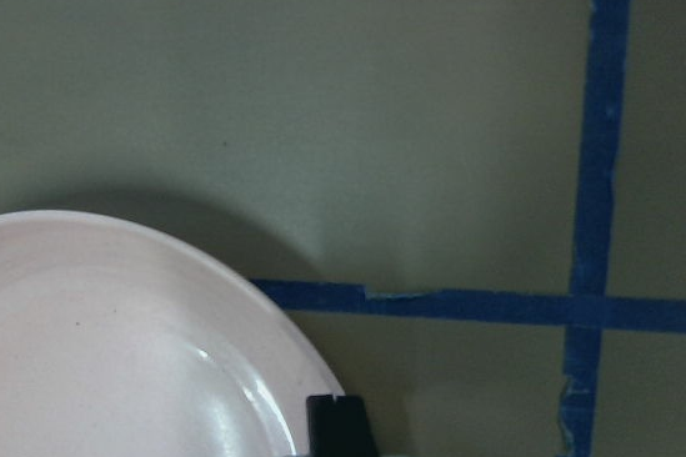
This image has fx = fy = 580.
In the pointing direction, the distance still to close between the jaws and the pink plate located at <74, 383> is 4.5 centimeters.
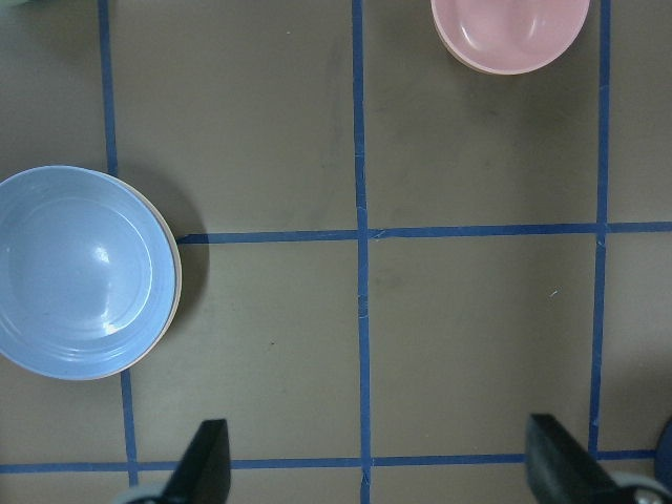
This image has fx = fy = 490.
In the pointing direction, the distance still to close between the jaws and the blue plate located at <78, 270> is 33.0 centimeters.
